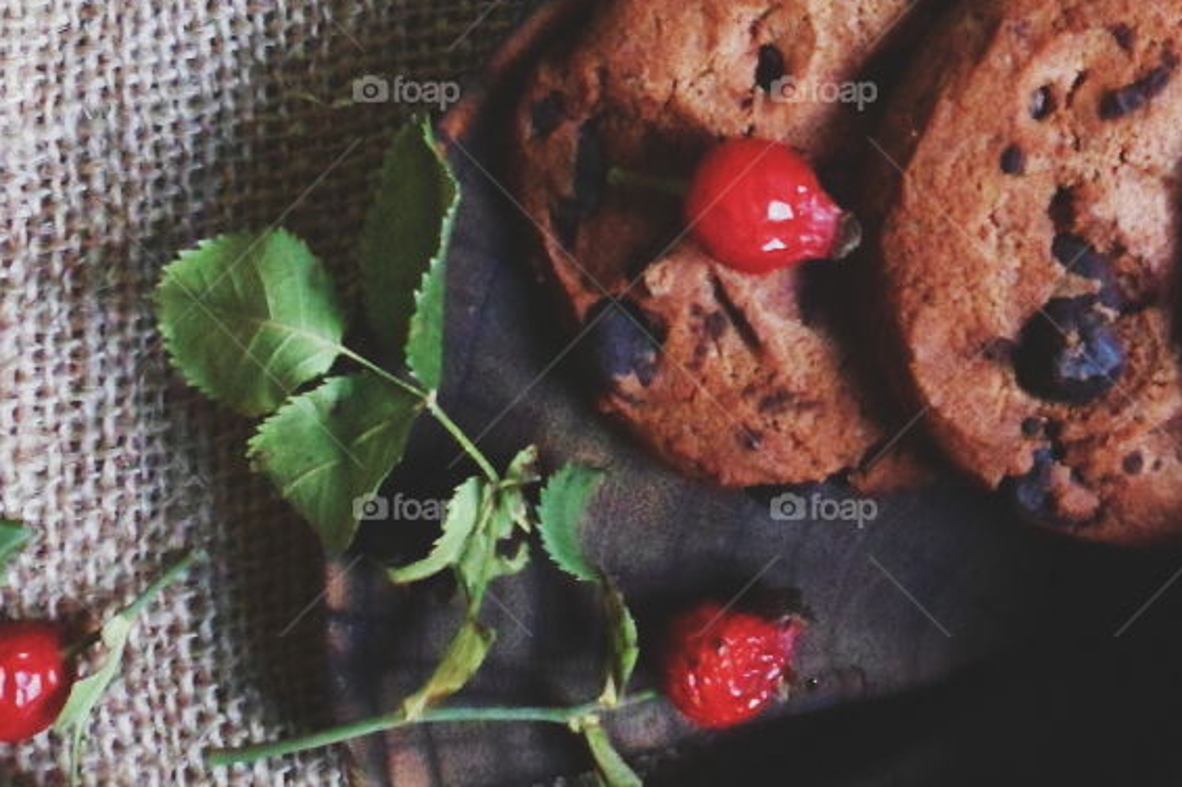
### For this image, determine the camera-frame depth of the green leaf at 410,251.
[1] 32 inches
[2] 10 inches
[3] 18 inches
3

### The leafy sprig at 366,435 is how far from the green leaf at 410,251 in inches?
1 inch

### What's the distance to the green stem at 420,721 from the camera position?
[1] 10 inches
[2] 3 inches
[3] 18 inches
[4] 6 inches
3

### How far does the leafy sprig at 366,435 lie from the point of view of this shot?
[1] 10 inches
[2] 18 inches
2

